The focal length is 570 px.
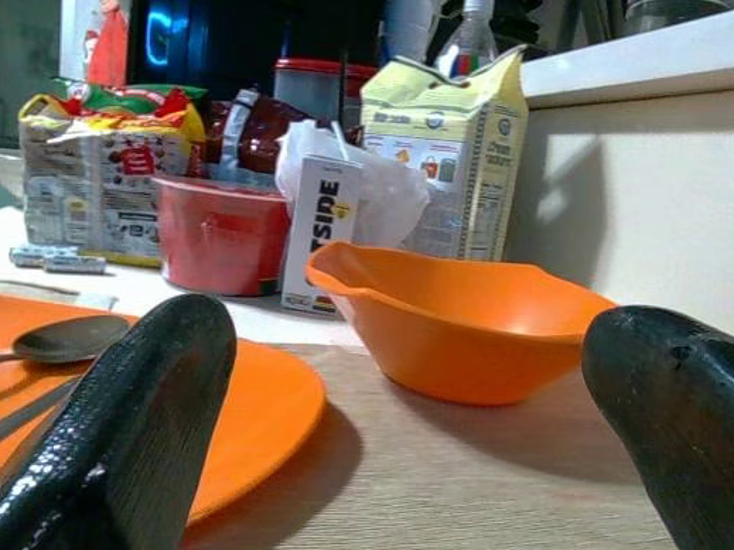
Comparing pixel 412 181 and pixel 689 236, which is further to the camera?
pixel 412 181

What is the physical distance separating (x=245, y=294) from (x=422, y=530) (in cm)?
30.6

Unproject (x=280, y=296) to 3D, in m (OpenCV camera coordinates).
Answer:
(-0.072, 0.018, 0.476)

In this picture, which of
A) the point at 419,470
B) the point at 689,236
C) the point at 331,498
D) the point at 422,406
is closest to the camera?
the point at 331,498

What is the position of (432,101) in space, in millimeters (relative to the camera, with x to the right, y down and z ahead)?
(59, -156, 514)

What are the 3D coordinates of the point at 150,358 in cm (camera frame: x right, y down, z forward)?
(-2.7, 1.1, 7.1)

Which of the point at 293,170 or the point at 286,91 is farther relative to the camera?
the point at 286,91

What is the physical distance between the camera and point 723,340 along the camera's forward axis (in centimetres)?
7.7

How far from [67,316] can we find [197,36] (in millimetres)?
444

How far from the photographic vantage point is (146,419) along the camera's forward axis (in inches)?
2.51

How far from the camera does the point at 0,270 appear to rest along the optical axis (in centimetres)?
42.7

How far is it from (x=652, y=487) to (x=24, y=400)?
22.2cm

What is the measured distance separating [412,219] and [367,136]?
11.7cm

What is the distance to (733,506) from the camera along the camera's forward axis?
67mm

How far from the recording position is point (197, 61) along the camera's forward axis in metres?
0.640

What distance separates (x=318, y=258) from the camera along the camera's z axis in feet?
1.132

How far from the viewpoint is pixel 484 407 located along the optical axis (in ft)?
0.964

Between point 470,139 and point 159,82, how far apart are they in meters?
0.375

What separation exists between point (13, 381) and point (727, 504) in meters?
0.251

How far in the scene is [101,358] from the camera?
0.071m

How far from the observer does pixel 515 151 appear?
50.4 centimetres

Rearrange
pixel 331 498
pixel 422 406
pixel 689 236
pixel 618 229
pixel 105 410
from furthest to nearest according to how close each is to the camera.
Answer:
pixel 618 229 → pixel 689 236 → pixel 422 406 → pixel 331 498 → pixel 105 410

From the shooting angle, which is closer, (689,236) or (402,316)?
(402,316)
